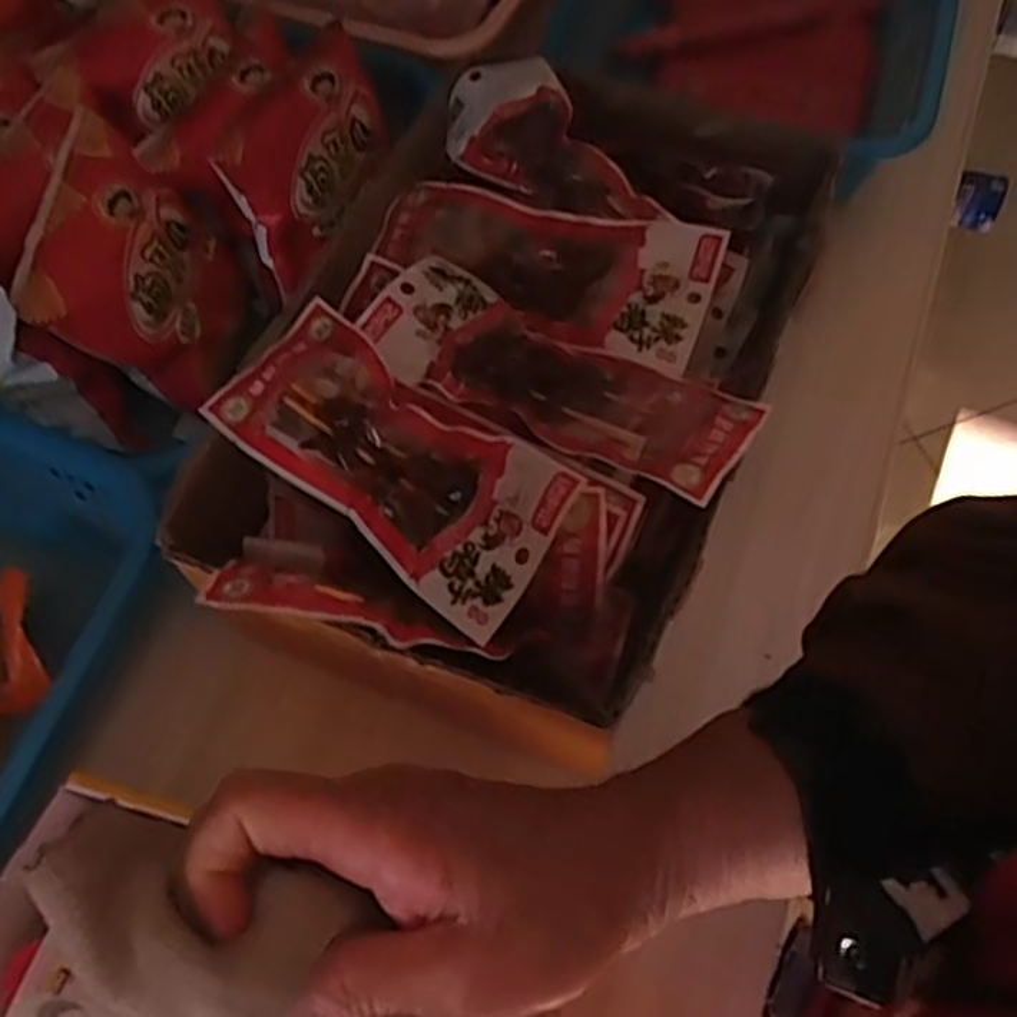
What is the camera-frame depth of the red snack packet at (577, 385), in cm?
45.3
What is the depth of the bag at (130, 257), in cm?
53.5
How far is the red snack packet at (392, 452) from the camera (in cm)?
43.3
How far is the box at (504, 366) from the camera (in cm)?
50.5
